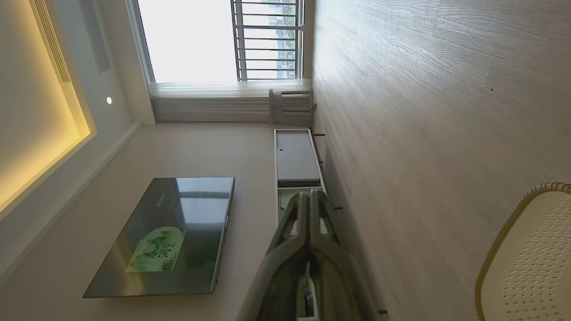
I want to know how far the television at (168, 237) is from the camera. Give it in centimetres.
230.8 centimetres
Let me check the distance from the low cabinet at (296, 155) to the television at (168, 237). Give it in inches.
45.3 inches
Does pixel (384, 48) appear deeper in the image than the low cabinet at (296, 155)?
no
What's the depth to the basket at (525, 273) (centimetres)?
43.1 centimetres
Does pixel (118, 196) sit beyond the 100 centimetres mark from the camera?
yes
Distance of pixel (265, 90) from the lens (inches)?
155.6 inches
